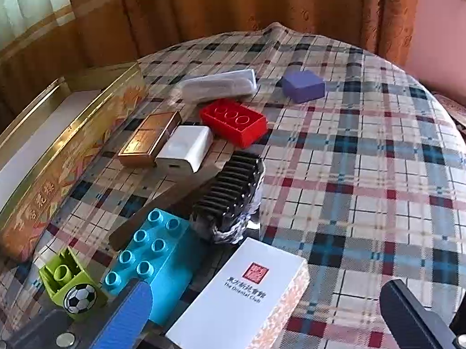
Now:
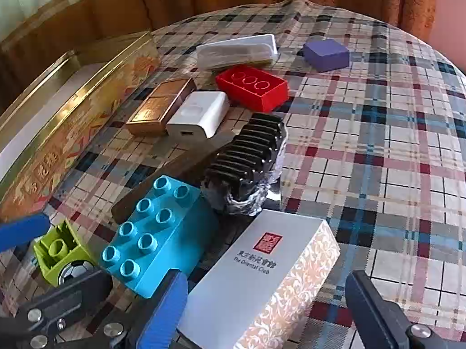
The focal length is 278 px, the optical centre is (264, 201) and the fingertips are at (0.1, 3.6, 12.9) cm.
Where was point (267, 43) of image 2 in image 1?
[247, 78]
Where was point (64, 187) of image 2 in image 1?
[61, 214]
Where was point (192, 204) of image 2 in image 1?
[182, 235]
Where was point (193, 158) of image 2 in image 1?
[181, 191]
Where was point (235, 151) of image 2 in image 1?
[218, 187]
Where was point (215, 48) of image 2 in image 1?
[199, 83]
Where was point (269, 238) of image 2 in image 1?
[256, 269]
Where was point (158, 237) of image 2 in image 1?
[153, 264]
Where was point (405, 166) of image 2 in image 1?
[373, 193]
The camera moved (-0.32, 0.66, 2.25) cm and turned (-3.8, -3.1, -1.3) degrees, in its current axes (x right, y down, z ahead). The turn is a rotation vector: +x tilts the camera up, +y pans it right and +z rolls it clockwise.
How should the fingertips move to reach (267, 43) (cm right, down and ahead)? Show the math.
In image 1: (247, 78)
Lens distortion: too large to triangulate
Estimated depth ≈ 23.3 cm
Right of the camera ≈ 0.2 cm
Down from the camera ≈ -15.0 cm
Offset = (right, down, depth) - fingertips = (0.2, -15.0, 23.3) - (0.1, 3.6, 12.9) = (0.1, -18.6, 10.4) cm
Would closing now pinch that exact spot? no
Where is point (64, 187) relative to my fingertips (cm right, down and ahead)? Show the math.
In image 1: (61, 214)
Lens distortion: too large to triangulate
Estimated depth ≈ 21.6 cm
Right of the camera ≈ -19.2 cm
Down from the camera ≈ -1.4 cm
Offset = (right, down, depth) - fingertips = (-19.2, -1.4, 21.6) - (0.1, 3.6, 12.9) = (-19.3, -5.0, 8.7) cm
Would closing now pinch that exact spot? no
